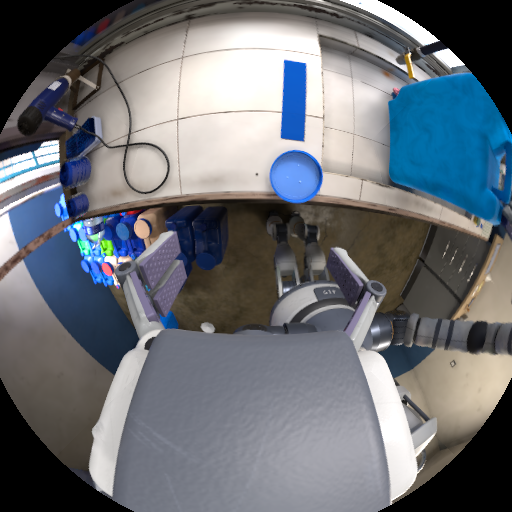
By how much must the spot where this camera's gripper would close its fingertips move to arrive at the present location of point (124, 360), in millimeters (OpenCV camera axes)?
(-37, 30, -101)

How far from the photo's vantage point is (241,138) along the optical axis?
1.004 ft

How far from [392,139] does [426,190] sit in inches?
7.24

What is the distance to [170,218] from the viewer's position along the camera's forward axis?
0.94 m

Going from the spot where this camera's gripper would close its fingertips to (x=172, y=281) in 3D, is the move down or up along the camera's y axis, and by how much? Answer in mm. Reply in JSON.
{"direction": "down", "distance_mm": 19}

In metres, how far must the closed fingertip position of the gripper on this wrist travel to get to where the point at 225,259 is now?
1.35

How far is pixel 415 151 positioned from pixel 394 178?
0.12 meters

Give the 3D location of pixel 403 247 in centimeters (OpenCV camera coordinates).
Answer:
(162.4, -9.4, 138.6)

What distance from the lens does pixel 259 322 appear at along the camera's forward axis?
1.90 metres

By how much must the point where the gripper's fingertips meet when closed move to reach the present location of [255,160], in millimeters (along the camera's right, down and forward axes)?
(0, -208, 199)

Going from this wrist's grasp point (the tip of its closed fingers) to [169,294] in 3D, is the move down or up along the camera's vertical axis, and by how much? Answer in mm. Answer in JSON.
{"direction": "down", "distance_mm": 27}

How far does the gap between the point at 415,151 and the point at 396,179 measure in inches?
4.56

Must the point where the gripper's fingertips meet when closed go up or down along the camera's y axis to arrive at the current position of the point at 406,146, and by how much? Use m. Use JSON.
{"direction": "up", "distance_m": 0.286}

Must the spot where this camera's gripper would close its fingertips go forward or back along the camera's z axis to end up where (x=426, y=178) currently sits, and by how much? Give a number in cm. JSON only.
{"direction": "forward", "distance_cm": 8.9}

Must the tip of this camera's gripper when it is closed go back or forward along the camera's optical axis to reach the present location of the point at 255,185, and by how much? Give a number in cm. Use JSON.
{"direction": "forward", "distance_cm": 22.8}

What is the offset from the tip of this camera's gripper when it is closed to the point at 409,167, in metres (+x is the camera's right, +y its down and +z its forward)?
(0.395, -0.228, 0.136)

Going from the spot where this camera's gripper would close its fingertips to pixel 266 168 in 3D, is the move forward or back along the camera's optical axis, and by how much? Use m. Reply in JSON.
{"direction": "forward", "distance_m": 0.208}

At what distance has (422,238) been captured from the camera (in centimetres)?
132.0

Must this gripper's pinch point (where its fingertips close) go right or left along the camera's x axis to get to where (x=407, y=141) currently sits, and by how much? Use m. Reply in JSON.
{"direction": "right", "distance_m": 0.393}

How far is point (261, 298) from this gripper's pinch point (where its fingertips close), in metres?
1.62
